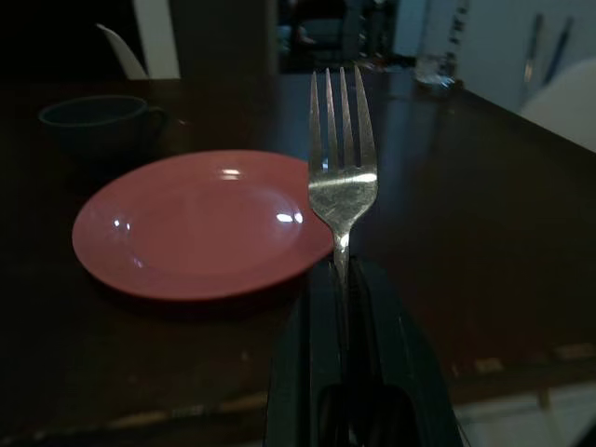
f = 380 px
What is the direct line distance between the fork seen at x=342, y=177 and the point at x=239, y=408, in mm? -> 123 millimeters
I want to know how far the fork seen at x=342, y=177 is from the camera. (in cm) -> 12.6 centimeters
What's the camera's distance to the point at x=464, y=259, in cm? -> 28.4 centimeters
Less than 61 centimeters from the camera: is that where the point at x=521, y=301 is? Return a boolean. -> True
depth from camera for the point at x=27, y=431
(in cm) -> 16.7 centimeters
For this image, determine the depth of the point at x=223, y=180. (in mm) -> 364 millimeters
